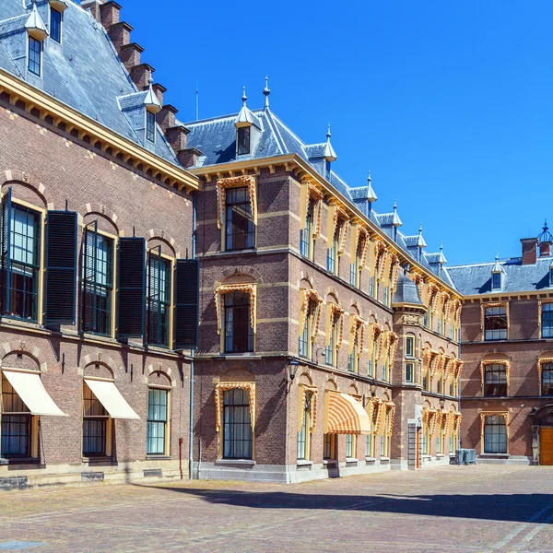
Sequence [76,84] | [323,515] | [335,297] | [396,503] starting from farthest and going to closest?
[335,297] → [76,84] → [396,503] → [323,515]

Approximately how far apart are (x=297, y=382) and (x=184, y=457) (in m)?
4.90

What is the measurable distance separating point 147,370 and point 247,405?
14.3ft

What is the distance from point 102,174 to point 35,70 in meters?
3.73

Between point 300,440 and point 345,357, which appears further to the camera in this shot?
point 345,357

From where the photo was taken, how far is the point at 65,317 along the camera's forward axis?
2277 cm

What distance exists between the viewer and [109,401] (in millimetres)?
25031

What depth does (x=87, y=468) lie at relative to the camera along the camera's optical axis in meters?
24.4

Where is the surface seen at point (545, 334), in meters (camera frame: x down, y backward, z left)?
(4.06, -58.41, -18.95)

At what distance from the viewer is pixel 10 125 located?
2217 centimetres

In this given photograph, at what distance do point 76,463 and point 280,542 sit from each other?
39.5ft

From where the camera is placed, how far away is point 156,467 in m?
28.0

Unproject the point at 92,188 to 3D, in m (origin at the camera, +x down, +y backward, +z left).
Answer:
(-2.71, -25.45, 5.65)

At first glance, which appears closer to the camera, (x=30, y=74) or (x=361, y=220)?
(x=30, y=74)

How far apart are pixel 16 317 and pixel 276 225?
11520mm

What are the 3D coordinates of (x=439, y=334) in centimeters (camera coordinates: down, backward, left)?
(378, -5441, -1069)

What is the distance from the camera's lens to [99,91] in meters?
28.7

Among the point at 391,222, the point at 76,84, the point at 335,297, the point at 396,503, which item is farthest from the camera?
the point at 391,222

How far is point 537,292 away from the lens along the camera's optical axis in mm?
58656

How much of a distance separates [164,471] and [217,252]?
323 inches

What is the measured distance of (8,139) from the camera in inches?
870

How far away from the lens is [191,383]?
3062cm

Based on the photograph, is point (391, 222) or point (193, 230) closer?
point (193, 230)
